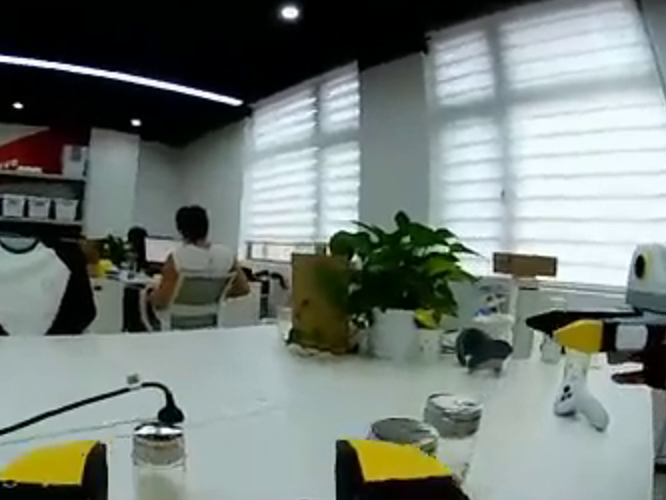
The spot at (x=215, y=403) is how far from the spot at (x=529, y=229) (m)? Return JSON. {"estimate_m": 2.25}
Now determine: the spot at (x=215, y=403) or the spot at (x=435, y=425), which is farther from the camera? Return JSON. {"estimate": "spot at (x=215, y=403)"}
Which one's nearer, the spot at (x=147, y=79) or the spot at (x=569, y=211)? Return JSON. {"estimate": "spot at (x=569, y=211)"}
